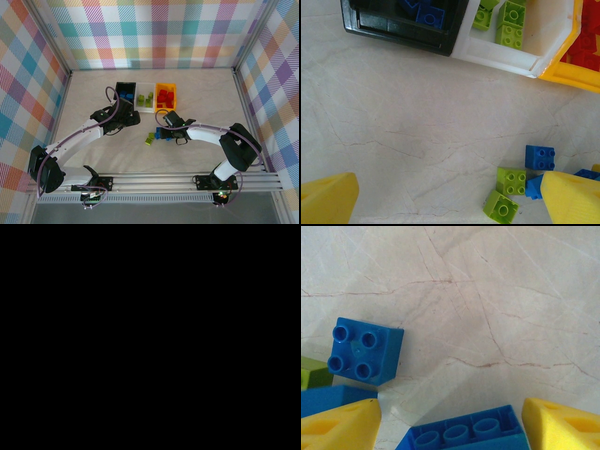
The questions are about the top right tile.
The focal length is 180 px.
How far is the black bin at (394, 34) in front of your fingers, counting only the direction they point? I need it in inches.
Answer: 6.0
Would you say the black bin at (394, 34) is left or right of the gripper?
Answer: left
